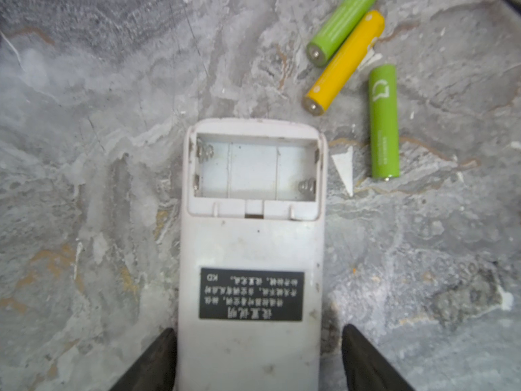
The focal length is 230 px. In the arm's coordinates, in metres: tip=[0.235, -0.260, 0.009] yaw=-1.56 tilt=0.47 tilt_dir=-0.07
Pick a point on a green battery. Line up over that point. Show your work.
Green battery: at (336, 28)
Where the gripper would land: (256, 341)
Error right in the picture ≈ 0.032 m
Error up in the picture ≈ 0.119 m
Picture right, in the arm's axes = (cos(yaw), sin(yaw)) = (cos(-1.56), sin(-1.56)) = (0.011, -1.000)
Picture up, in the arm's axes = (-sin(yaw), cos(yaw)) = (1.000, 0.011)
Move = error right × picture right + error up × picture up = 0.032 × (0.011, -1.000) + 0.119 × (1.000, 0.011) = (0.119, -0.031) m
Target = tip + move = (0.235, -0.260) + (0.119, -0.031) = (0.354, -0.291) m
Length of the move = √(0.119² + (-0.031)²) = 0.123 m
Lined up before the move (within 0.02 m)? 0.123 ≥ 0.02, so no
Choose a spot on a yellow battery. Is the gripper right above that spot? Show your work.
Yellow battery: at (318, 99)
Where the gripper would land: (256, 341)
Error right in the picture ≈ 0.025 m
Error up in the picture ≈ 0.092 m
Picture right, in the arm's axes = (cos(yaw), sin(yaw)) = (cos(-1.56), sin(-1.56)) = (0.011, -1.000)
Picture up, in the arm's axes = (-sin(yaw), cos(yaw)) = (1.000, 0.011)
Move = error right × picture right + error up × picture up = 0.025 × (0.011, -1.000) + 0.092 × (1.000, 0.011) = (0.092, -0.024) m
Target = tip + move = (0.235, -0.260) + (0.092, -0.024) = (0.327, -0.284) m
Length of the move = √(0.092² + (-0.024)²) = 0.095 m
Lined up (within 0.02 m)? 0.095 ≥ 0.02, so no
